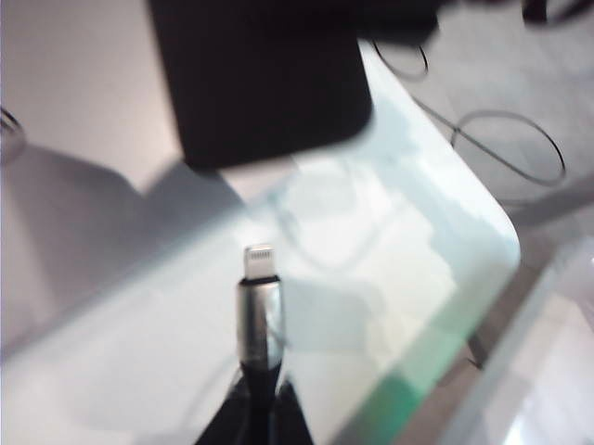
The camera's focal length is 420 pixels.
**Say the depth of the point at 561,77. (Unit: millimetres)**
2156 mm.

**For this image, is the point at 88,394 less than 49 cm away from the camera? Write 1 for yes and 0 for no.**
1

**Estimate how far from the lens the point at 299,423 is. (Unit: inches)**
3.2 in.

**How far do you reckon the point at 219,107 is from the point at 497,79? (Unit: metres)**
2.004 m.

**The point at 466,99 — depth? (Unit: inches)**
66.8 in.

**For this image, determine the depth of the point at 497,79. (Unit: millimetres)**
1862 mm.

